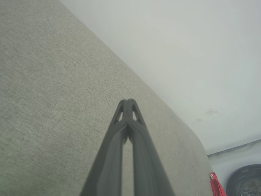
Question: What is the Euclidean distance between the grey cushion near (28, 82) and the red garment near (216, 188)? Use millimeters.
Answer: 598 millimeters

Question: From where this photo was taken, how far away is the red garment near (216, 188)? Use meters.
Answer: 0.440 meters

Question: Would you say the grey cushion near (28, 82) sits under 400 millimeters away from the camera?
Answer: yes

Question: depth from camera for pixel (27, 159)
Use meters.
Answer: 0.136 meters

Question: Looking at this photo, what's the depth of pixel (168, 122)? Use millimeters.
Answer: 418 millimeters

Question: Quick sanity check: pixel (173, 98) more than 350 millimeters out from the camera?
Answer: yes

